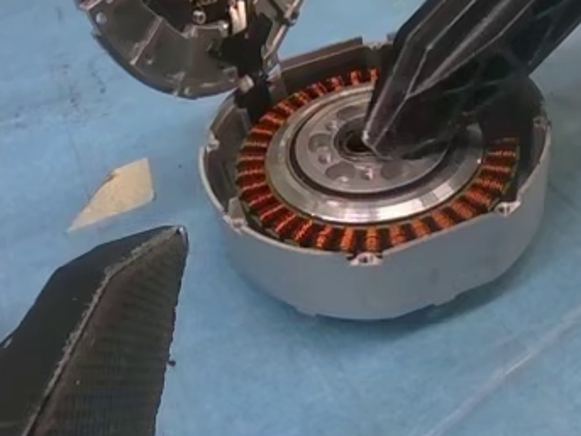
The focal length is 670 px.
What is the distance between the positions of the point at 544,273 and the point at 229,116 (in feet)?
0.314

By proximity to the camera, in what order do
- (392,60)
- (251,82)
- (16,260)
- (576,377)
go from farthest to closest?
(16,260) > (251,82) > (392,60) > (576,377)

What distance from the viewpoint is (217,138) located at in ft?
0.611

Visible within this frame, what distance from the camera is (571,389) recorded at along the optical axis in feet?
0.474

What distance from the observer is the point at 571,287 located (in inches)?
6.43

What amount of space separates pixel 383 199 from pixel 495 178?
0.027m

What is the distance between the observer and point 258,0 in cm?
18.4

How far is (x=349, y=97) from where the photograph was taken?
19.0cm

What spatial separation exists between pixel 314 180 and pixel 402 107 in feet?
0.095

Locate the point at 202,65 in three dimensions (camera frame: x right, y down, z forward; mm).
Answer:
(-23, -41, 179)

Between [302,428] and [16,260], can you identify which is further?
[16,260]

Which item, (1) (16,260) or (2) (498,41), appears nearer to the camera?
(2) (498,41)

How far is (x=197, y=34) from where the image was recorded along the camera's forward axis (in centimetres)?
17.6

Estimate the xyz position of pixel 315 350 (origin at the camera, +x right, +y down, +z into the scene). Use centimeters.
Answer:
(0.6, 3.3, 16.7)

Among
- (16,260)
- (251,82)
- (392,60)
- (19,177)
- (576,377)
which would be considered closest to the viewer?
(576,377)

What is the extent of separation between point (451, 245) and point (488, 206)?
0.048 feet

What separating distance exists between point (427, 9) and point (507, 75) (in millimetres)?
27

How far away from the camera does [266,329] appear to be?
175mm

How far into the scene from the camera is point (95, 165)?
245 millimetres

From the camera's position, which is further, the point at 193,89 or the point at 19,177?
the point at 19,177

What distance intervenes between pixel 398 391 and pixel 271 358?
33 millimetres

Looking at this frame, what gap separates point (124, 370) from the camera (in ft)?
0.267

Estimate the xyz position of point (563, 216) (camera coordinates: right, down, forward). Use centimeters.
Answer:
(7.5, 0.0, 18.1)
